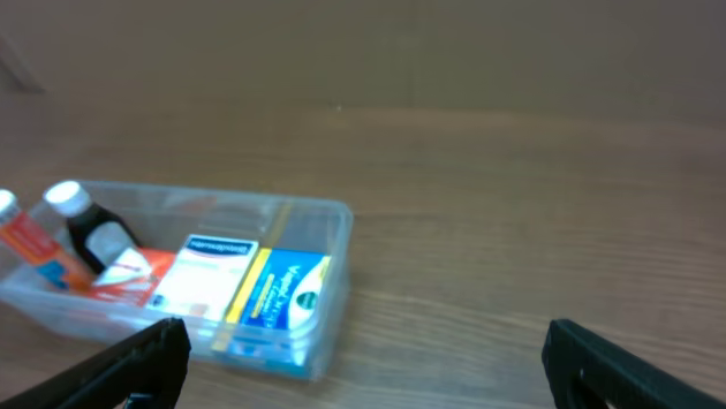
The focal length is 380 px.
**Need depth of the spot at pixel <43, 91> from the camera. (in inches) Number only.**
32.2

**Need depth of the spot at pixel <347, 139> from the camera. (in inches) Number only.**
23.1

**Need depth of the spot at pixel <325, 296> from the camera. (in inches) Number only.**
10.3

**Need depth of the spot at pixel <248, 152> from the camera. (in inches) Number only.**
23.1

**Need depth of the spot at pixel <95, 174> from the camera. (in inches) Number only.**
22.7

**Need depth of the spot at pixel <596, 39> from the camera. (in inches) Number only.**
20.1

